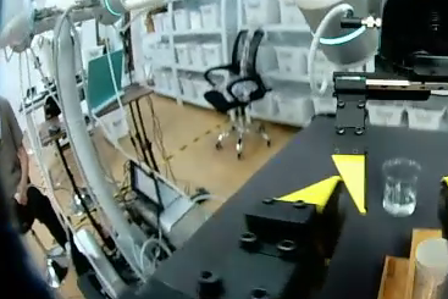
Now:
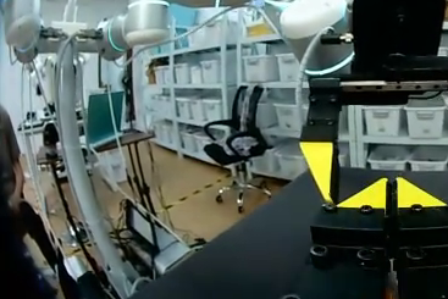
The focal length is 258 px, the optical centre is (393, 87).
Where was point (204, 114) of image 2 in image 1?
[203, 59]
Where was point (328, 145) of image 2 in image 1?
[360, 157]
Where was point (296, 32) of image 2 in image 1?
[309, 3]
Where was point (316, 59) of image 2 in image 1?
[329, 28]
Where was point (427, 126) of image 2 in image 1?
hidden
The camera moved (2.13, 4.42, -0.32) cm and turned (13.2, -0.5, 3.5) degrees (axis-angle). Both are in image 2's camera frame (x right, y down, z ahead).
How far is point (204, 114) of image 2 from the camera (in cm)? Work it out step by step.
Match in image 1: (203, 59)
Lens distortion: too large to triangulate
Depth ≈ 227.0 cm
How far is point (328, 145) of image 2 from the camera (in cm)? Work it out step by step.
Match in image 1: (360, 157)
Lens distortion: small
Without the rotation = (360, 157) rotated by (-13.2, 0.5, -3.5) degrees = (366, 228)
Parallax in y = 228 - 145 = 83 px
Pixels from centre = 228 - 87 = 141 px
Depth = (focal length * move down - pixels from centre * move ahead) / parallax = (258 * 4.42 - 141 * (-0.32)) / 83 = (1140.36 - (-45.12)) / 83 = 1185.48 / 83 = 14.3 cm
